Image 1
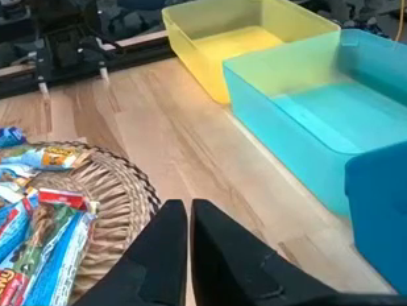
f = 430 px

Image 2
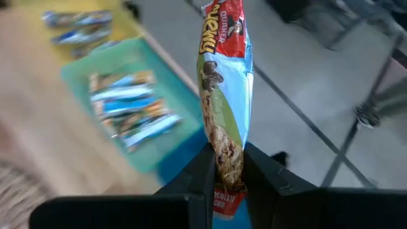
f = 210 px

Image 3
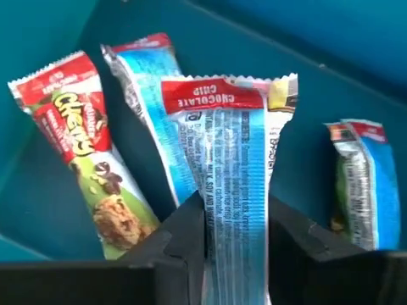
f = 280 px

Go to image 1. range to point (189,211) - 38.5cm
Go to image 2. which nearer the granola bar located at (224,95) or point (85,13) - the granola bar located at (224,95)
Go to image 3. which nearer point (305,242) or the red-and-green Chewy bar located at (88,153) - point (305,242)
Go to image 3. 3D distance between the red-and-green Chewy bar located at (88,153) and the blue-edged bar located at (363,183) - 13.9cm
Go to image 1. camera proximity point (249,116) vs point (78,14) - point (249,116)
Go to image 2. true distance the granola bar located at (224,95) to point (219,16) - 4.5cm
